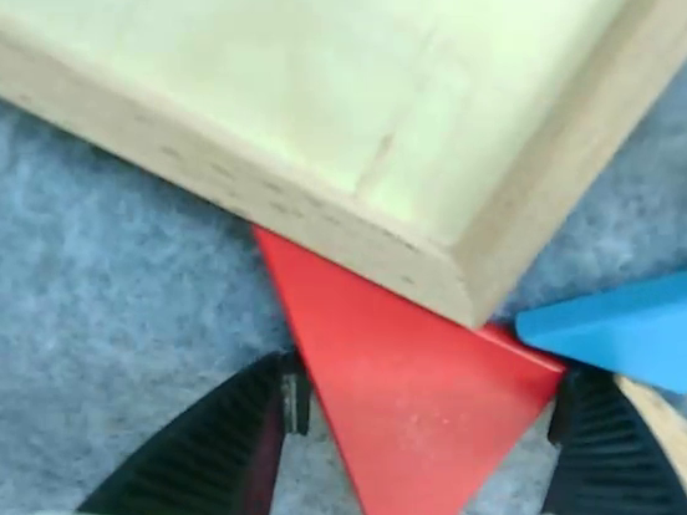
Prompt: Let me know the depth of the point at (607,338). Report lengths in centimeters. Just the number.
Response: 9.8

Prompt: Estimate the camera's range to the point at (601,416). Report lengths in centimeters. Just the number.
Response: 9.4

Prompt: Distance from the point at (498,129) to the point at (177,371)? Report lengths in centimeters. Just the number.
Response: 7.7

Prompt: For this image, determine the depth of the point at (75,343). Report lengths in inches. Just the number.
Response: 4.4

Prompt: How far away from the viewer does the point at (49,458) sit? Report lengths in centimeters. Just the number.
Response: 12.6

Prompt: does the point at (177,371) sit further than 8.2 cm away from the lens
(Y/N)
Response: Y

